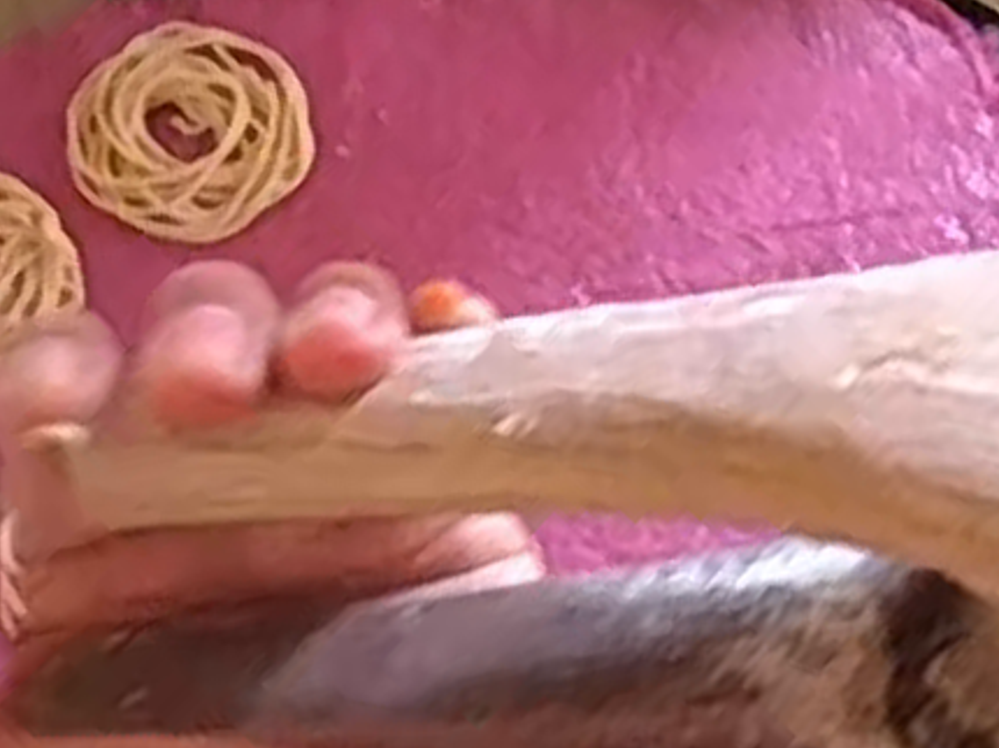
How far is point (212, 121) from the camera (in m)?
0.49
